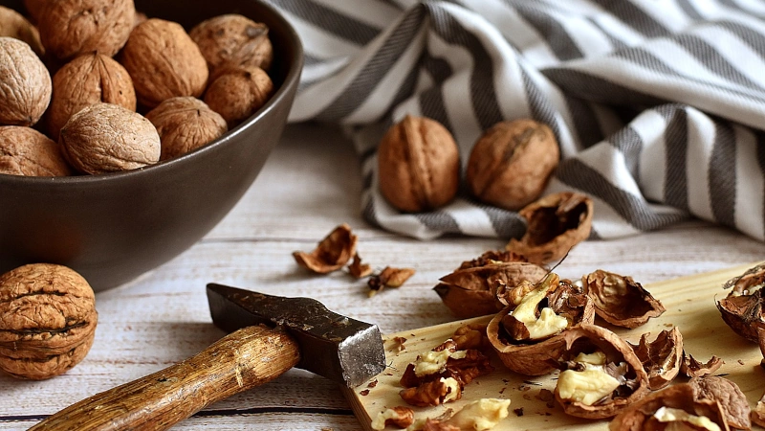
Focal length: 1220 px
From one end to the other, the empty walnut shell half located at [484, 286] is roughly 4.6 centimetres.
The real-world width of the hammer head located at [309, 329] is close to 2.7 centimetres.
